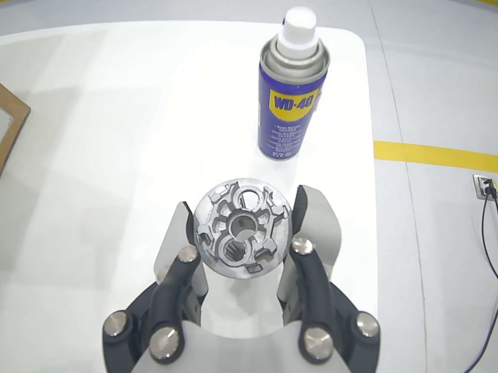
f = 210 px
Input: To grasp the blue spray can, what opening width is needed (inches)? Leave out the unit.
Output: 1.6
Input: Looking at this picture, how long is the blue spray can (inches)? Leave out the unit.
Output: 4.6
